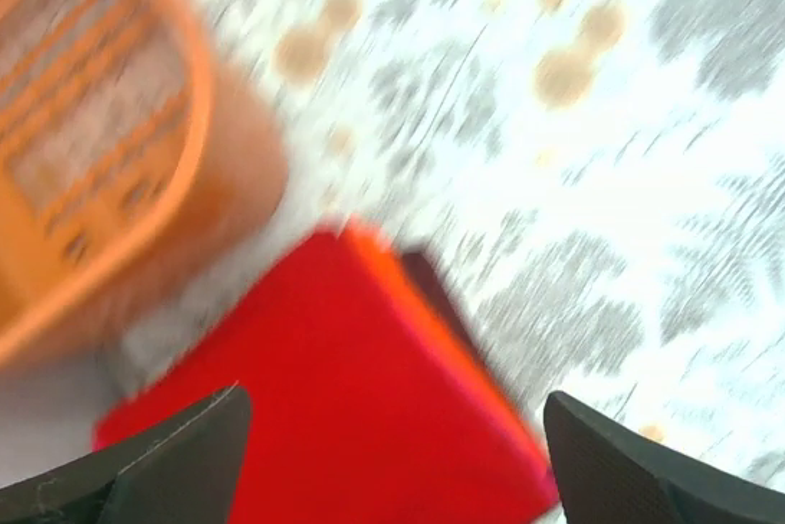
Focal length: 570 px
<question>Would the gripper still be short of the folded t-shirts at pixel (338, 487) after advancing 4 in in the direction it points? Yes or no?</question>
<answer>No.</answer>
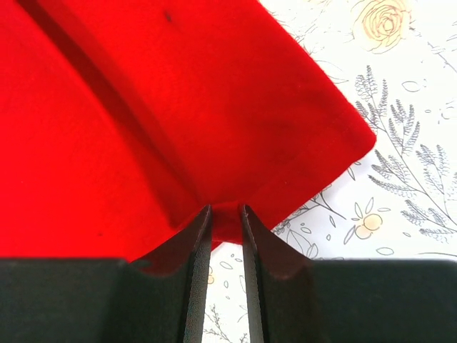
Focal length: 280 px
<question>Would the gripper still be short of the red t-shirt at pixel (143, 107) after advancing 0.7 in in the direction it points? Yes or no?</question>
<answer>Yes.</answer>
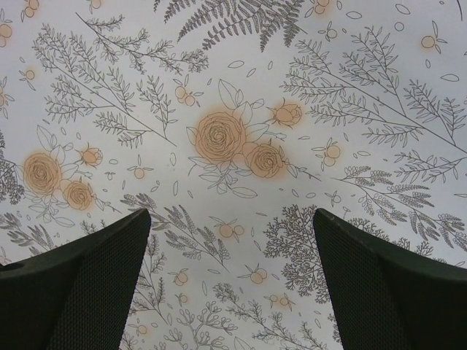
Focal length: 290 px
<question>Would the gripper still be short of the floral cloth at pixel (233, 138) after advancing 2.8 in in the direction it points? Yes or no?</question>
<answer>Yes.</answer>
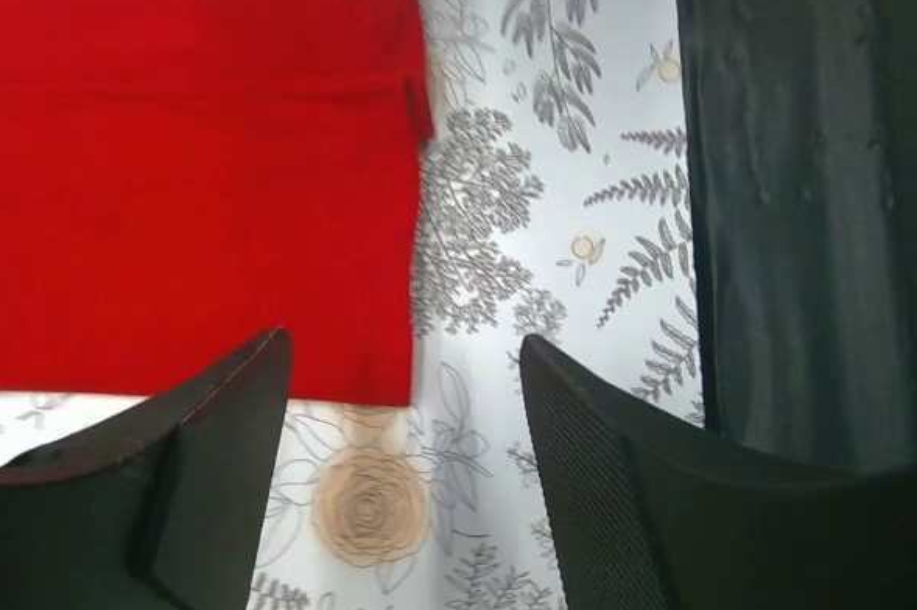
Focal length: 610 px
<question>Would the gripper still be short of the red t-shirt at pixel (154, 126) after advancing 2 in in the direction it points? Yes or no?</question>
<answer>Yes.</answer>
